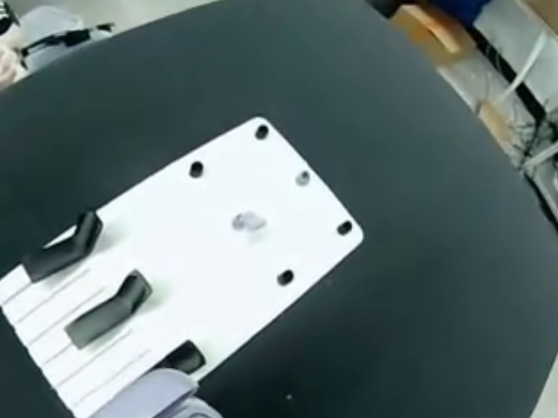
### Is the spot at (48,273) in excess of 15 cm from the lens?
yes

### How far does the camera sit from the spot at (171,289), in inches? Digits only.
10.9

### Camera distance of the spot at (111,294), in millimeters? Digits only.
259

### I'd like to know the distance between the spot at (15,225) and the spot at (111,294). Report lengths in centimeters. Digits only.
11.0

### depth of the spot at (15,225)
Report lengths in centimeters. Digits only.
26.2

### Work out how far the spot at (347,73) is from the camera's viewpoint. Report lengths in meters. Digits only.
0.473

